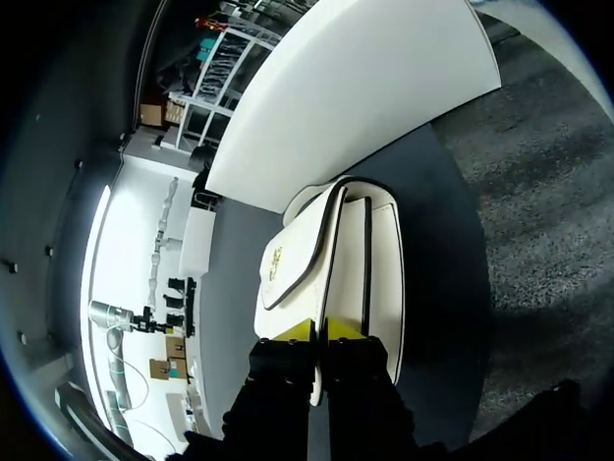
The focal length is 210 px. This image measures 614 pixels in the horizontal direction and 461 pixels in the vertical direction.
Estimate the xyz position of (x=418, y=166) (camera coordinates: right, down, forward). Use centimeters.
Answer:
(10.7, -6.3, 17.3)

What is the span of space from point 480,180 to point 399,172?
8.7 centimetres

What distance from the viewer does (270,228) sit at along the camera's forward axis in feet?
1.334

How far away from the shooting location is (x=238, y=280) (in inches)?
19.79

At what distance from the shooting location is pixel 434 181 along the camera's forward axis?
0.157 meters

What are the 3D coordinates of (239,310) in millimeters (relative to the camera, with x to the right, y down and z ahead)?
(-168, 192, 463)

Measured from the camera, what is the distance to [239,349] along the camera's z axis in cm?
42.6

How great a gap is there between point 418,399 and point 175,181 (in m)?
3.010

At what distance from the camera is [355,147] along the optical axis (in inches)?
8.73

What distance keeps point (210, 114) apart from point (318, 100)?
3.156 meters

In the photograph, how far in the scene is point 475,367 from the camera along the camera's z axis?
0.284 feet

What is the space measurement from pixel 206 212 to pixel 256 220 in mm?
621

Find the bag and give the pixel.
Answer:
(326, 262)

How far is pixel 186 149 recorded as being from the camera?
3127mm

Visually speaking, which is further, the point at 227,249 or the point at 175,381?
the point at 175,381

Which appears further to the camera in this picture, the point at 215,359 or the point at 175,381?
the point at 175,381

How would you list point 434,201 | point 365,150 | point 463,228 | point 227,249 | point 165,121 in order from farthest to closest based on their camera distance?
point 165,121, point 227,249, point 365,150, point 434,201, point 463,228

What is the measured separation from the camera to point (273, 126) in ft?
0.647
